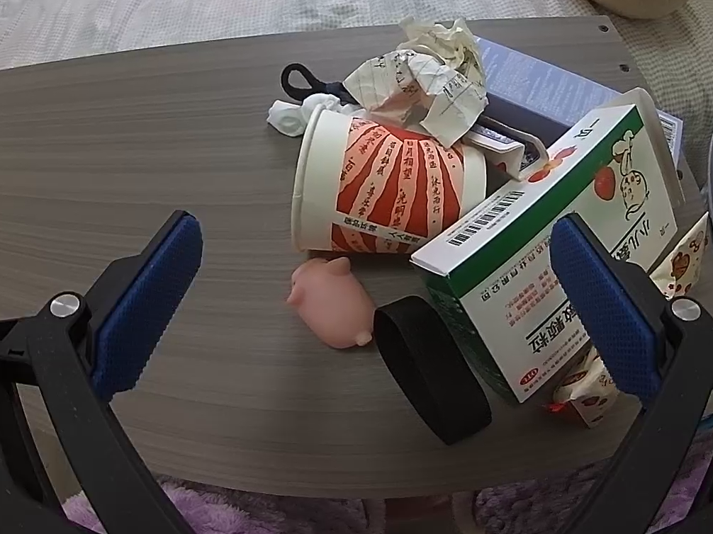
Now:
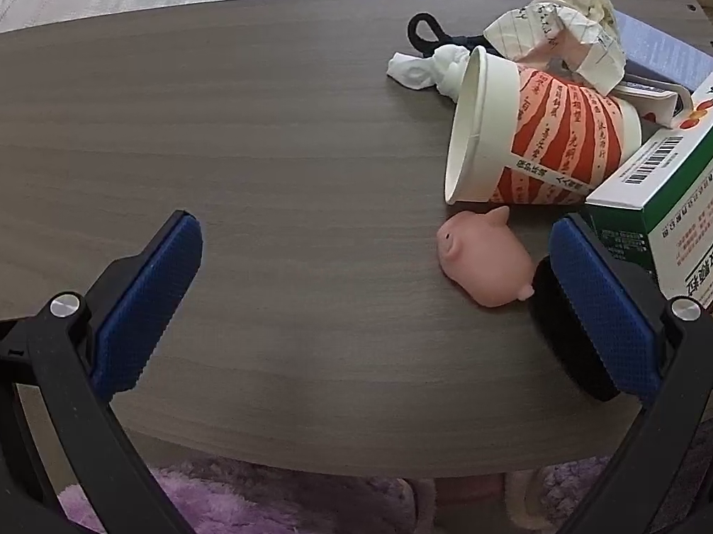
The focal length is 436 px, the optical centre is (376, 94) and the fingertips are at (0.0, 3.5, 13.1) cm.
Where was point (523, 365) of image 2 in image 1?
[375, 401]
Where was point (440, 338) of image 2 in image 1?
[295, 372]
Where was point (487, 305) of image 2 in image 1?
[333, 346]
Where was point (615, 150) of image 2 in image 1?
[452, 205]
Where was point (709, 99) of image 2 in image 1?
[571, 146]
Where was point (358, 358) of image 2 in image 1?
[226, 384]
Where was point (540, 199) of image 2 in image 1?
[381, 249]
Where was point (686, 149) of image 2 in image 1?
[520, 208]
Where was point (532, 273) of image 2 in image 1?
[371, 319]
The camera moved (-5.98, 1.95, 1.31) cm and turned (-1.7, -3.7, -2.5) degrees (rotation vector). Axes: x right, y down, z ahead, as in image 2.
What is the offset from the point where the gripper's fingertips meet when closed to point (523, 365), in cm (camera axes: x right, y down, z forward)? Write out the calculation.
Same point in image 1: (375, 401)
Lens distortion: too large to triangulate
Depth by eye ≈ 15.5 cm
Right of the camera ≈ 6.4 cm
Down from the camera ≈ 11.8 cm
From the fingertips = (right, down, depth) - fingertips = (6.4, 11.8, 15.5) - (0.0, 3.5, 13.1) = (6.4, 8.3, 2.4) cm
If I closed now, would that point be between the fingertips? no
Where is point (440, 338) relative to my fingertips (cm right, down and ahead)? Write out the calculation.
Same point in image 1: (295, 372)
Lens distortion: too large to triangulate
Depth by eye ≈ 16.7 cm
Right of the camera ≈ 2.8 cm
Down from the camera ≈ 10.7 cm
From the fingertips = (right, down, depth) - fingertips = (2.8, 10.7, 16.7) - (0.0, 3.5, 13.1) = (2.8, 7.2, 3.6) cm
If I closed now, would that point be between the fingertips? no
